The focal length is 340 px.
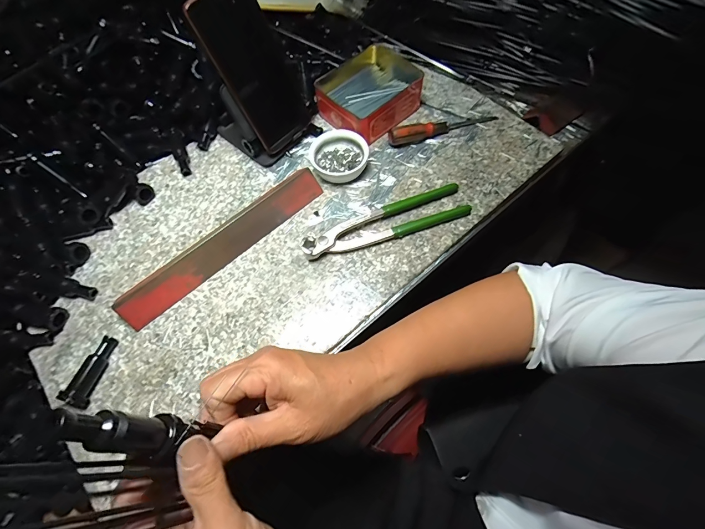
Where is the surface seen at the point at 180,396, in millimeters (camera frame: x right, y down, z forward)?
(-168, 129, 336)

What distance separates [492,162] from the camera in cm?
44.3

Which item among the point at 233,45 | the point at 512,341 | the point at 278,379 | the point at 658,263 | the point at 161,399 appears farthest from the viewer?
the point at 658,263

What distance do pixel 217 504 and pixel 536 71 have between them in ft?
1.994

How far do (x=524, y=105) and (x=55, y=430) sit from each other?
0.698m

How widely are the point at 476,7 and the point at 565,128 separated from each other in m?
0.220

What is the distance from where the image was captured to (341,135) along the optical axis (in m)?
0.443

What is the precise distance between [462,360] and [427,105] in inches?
14.78

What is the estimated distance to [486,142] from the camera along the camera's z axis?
460 mm

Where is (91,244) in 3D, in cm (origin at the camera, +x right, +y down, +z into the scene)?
(-31.9, -2.4, 42.0)

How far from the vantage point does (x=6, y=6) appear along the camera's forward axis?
15.98 inches

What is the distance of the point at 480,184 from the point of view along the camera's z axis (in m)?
0.429

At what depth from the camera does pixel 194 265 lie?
37.8 cm

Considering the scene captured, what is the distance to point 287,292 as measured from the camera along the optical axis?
37.8cm

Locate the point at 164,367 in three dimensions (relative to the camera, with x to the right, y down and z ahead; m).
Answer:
(-0.191, 0.105, 0.349)

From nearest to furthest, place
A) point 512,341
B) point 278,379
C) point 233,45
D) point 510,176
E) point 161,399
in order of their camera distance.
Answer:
point 278,379 → point 512,341 → point 161,399 → point 233,45 → point 510,176

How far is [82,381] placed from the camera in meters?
0.331

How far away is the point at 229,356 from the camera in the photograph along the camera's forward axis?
0.350m

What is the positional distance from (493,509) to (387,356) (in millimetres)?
121

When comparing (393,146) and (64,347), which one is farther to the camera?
(393,146)

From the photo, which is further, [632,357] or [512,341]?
[512,341]

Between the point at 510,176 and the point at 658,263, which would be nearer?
the point at 510,176

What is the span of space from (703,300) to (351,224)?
0.295 m
